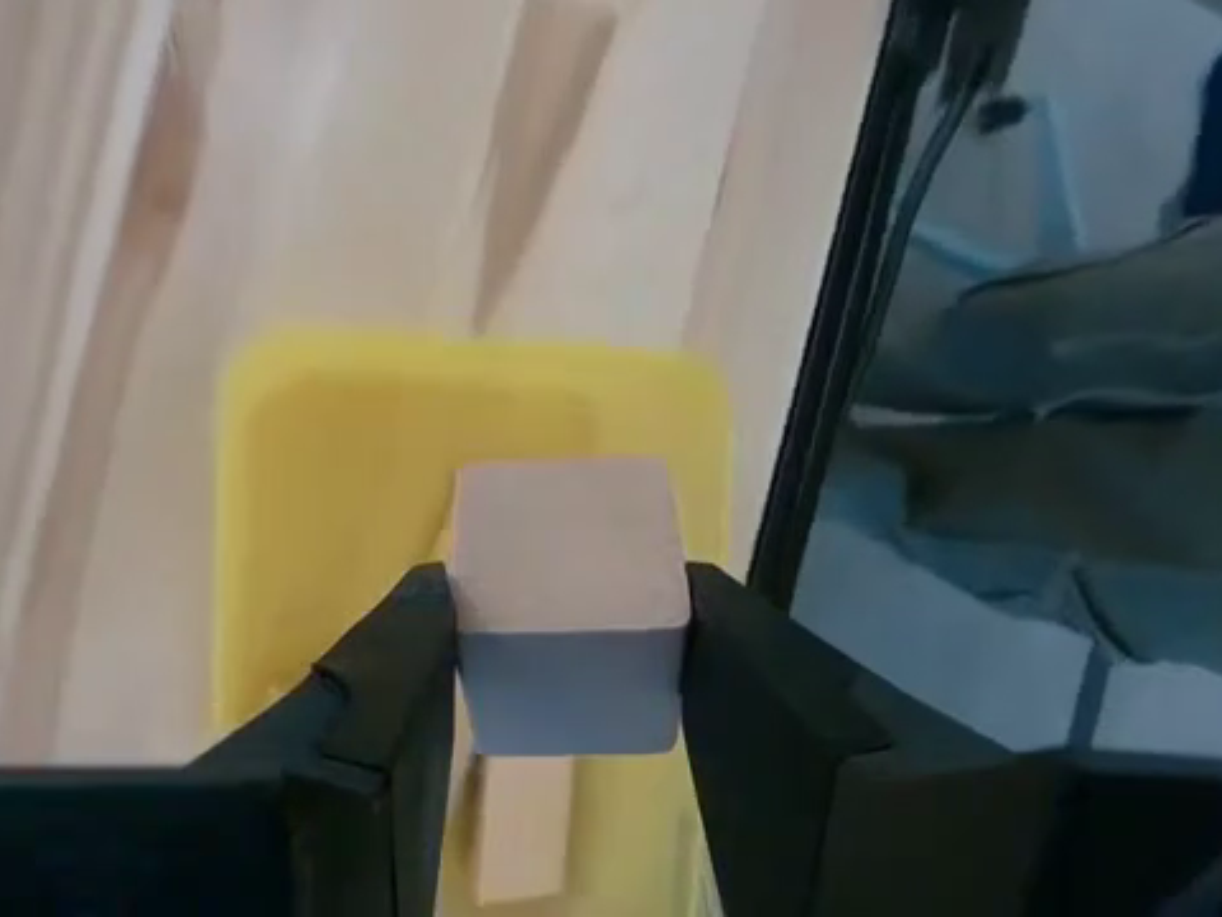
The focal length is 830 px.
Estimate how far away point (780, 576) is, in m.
0.301
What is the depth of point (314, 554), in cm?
24.2
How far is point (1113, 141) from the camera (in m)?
1.460
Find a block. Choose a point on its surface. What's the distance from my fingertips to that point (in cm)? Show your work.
Where the fingertips would meet: at (565, 610), depth ≈ 11.0 cm
Block: at (566, 556), depth ≈ 9.9 cm
Forward = object depth - fingertip depth = 9.9 - 11.0 = -1.1 cm
Right of the fingertips ≈ -0.1 cm
Down from the fingertips ≈ -0.8 cm
Straight-line distance = √(forward² + right² + down²) = √((-1.1)² + (-0.1)² + (-0.8)²) = 1.4 cm
